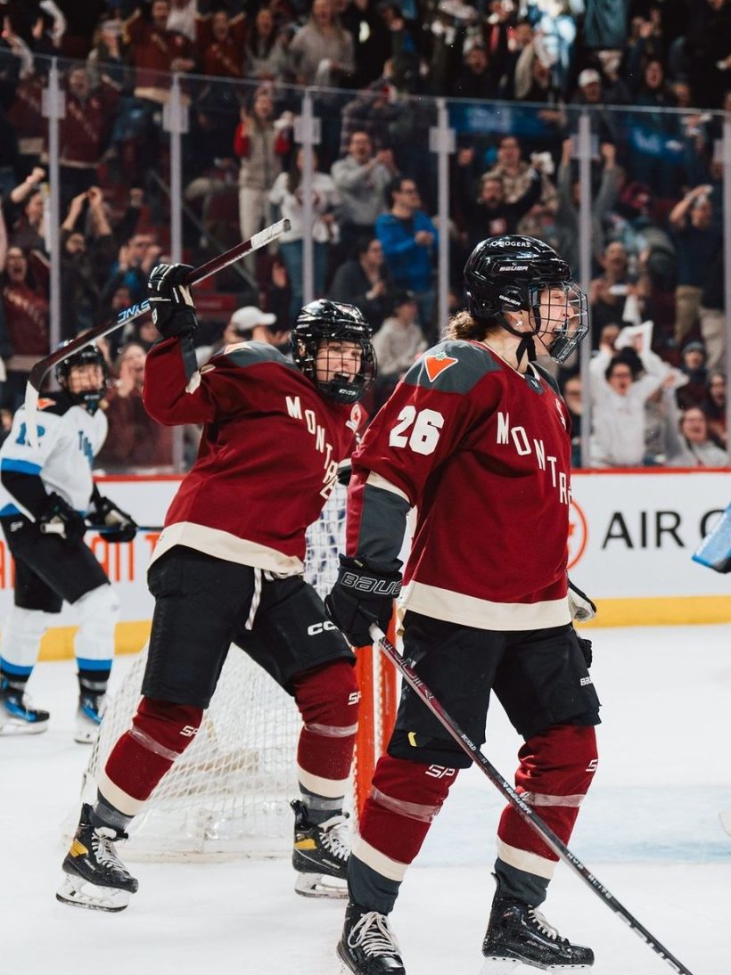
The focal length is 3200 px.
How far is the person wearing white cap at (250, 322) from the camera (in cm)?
1388.3
